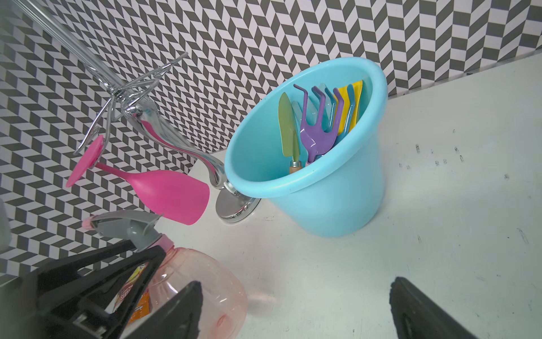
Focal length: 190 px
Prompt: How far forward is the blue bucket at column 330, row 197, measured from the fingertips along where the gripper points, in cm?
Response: 11.5 centimetres

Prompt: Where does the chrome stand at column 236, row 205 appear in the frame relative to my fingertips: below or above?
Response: Above

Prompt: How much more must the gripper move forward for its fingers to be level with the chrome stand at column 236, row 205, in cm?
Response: 31.0 centimetres

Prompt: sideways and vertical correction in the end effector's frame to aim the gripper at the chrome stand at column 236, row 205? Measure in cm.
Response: 12.0 centimetres to the left and 17.0 centimetres down

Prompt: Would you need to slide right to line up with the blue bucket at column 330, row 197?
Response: Yes

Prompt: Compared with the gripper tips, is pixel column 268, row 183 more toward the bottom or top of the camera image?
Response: Top

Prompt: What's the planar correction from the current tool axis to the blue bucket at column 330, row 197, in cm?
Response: 4.5 centimetres to the right and 2.3 centimetres down

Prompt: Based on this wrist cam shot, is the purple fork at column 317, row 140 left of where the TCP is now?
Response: No

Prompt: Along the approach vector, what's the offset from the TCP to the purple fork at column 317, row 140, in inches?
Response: 8.4 inches

